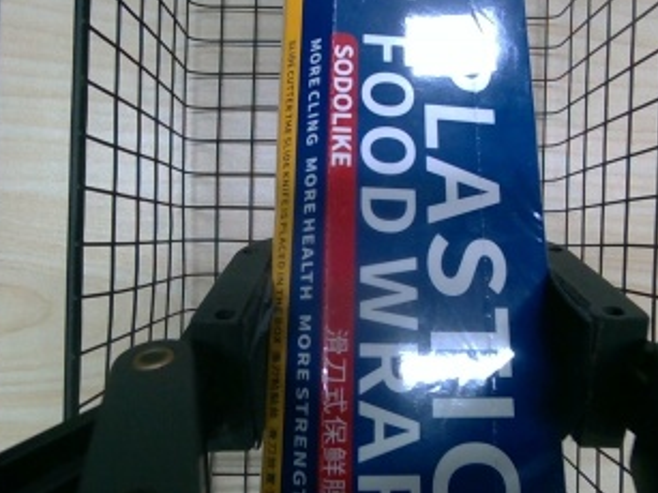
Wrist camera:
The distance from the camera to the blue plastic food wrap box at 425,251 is 0.071 metres.
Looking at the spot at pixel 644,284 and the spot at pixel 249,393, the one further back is the spot at pixel 644,284.
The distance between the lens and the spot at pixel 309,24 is 0.080 metres.
